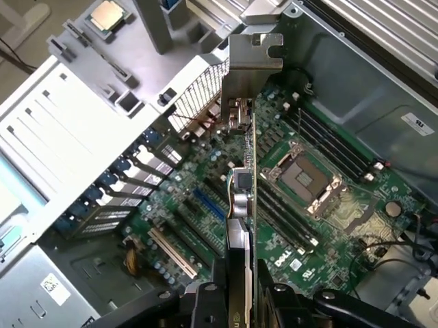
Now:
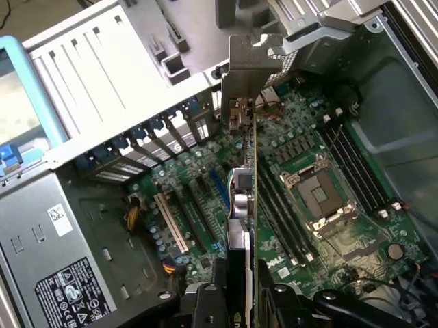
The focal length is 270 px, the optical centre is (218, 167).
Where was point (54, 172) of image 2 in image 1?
[36, 244]
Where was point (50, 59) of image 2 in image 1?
[10, 134]
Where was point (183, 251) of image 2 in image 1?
[192, 276]
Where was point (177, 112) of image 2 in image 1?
[140, 147]
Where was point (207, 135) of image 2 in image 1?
[179, 158]
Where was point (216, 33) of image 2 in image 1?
[160, 59]
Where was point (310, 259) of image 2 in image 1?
[315, 243]
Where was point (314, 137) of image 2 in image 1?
[281, 126]
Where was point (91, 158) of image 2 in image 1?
[71, 217]
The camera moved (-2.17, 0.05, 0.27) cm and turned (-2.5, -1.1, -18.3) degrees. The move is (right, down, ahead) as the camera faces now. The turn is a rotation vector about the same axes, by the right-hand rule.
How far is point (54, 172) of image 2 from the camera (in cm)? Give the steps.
Match in image 1: (36, 244)
Lens distortion: small
With the camera's turn undone = (36, 244) rotated by (2.5, 1.1, 18.3) degrees = (32, 172)
Parallax in x = 32 − 54 = -22 px
Pixels from centre = 32 − 218 = -186 px
Depth = (focal length × move right − pixels from centre × move ahead) ÷ parallax = (270 × (-2.17) − (-186) × 0.27) ÷ (-22) = (-585.9 − (-50.22)) ÷ (-22) = -535.68 ÷ (-22) = 24.3 cm
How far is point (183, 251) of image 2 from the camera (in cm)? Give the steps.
Match in image 1: (192, 276)
Lens distortion: small
With the camera's turn undone = (192, 276) rotated by (2.5, 1.1, 18.3) degrees = (167, 250)
Parallax in x = 167 − 183 = -16 px
Pixels from centre = 167 − 218 = -51 px
Depth = (focal length × move right − pixels from centre × move ahead) ÷ parallax = (270 × (-2.17) − (-51) × 0.27) ÷ (-16) = (-585.9 − (-13.77)) ÷ (-16) = -572.13 ÷ (-16) = 35.8 cm
